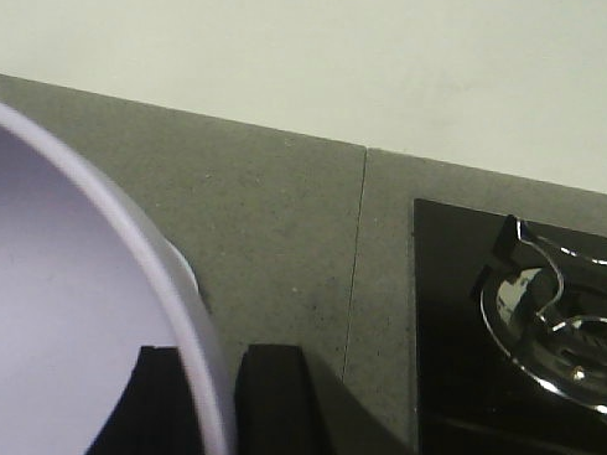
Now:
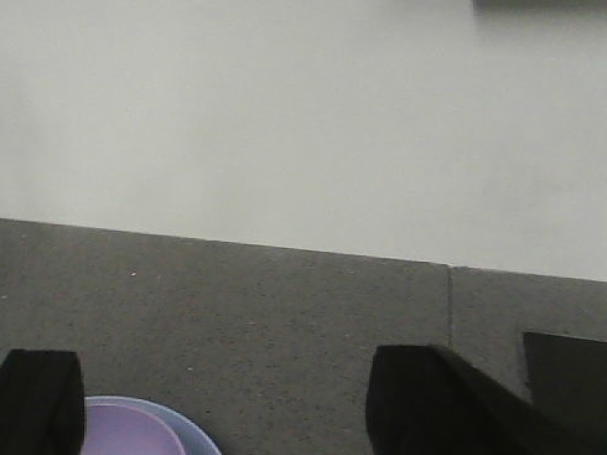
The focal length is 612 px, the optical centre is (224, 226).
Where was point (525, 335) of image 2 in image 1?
[415, 200]
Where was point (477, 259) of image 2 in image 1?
[389, 143]
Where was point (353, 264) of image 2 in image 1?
[291, 139]
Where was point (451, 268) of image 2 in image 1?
[367, 148]
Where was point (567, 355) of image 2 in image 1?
[444, 216]
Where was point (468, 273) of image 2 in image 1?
[381, 154]
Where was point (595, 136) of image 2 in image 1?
[492, 49]
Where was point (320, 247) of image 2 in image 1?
[264, 122]
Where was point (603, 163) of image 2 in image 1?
[495, 72]
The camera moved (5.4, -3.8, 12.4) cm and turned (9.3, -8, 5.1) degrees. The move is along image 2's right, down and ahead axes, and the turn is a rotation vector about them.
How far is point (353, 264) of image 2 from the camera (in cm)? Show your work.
In image 1: (291, 139)
Lens distortion: small
With the camera's turn undone = (291, 139) rotated by (-9.3, 8, -5.1) degrees = (375, 229)
Shift in y = 229 - 264 = -35 px
Pixels from centre = 229 - 226 = 3 px
Depth = (focal length * move down - pixels from centre * move ahead) / shift = (612 * (-3.8) - 3 * 12.4) / (-35) = (-2325.6 - 37.2) / (-35) = -2362.8 / (-35) = 67.5 cm
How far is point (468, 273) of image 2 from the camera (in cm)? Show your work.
In image 1: (381, 154)
Lens distortion: small
With the camera's turn undone = (381, 154) rotated by (-9.3, 8, -5.1) degrees = (472, 235)
Shift in y = 235 - 273 = -38 px
Pixels from centre = 235 - 226 = 9 px
Depth = (focal length * move down - pixels from centre * move ahead) / shift = (612 * (-3.8) - 9 * 12.4) / (-38) = (-2325.6 - 111.6) / (-38) = -2437.2 / (-38) = 64.1 cm
